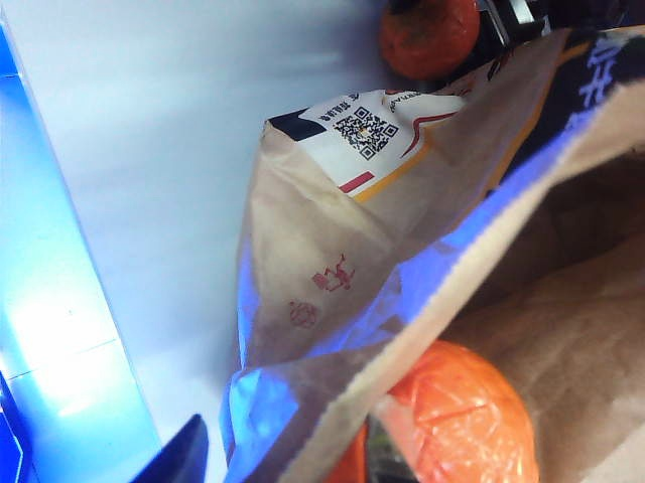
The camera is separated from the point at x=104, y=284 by 27.2 cm.
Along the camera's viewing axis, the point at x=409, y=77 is 40.0 cm out.
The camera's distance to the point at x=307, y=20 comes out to 35.1 cm.
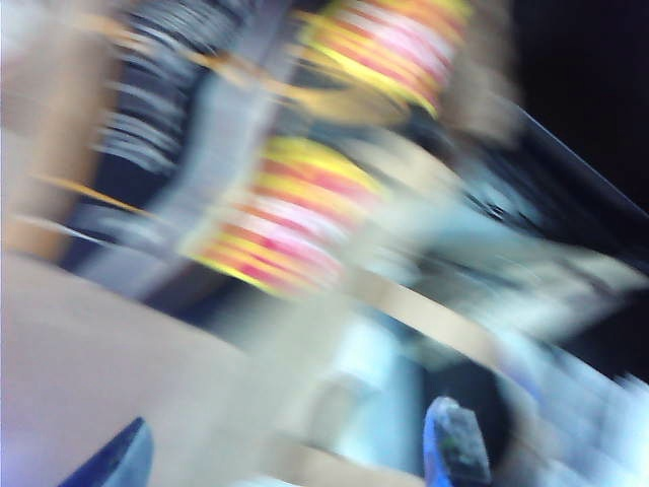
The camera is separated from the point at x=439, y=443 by 8.9 cm.
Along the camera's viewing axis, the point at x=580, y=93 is 39.5 cm out.
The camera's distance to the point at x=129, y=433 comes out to 8.6 cm.
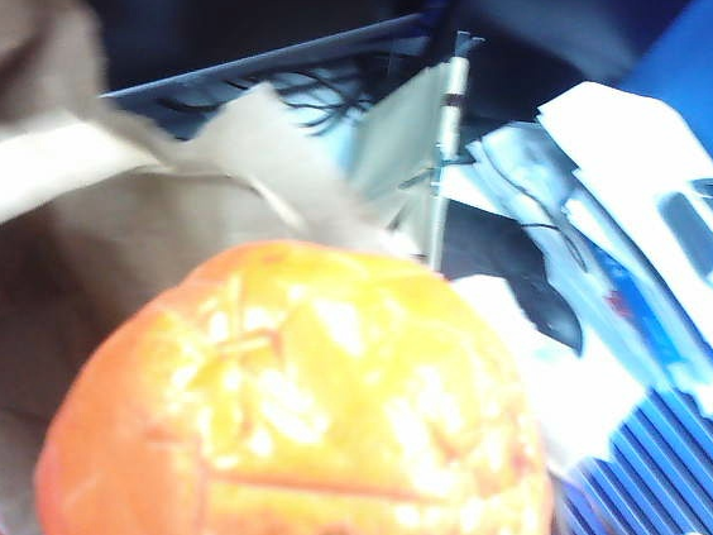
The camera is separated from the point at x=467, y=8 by 59.6 cm.
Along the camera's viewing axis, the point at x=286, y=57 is 52.0 cm out.
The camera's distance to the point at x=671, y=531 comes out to 56.5 cm.
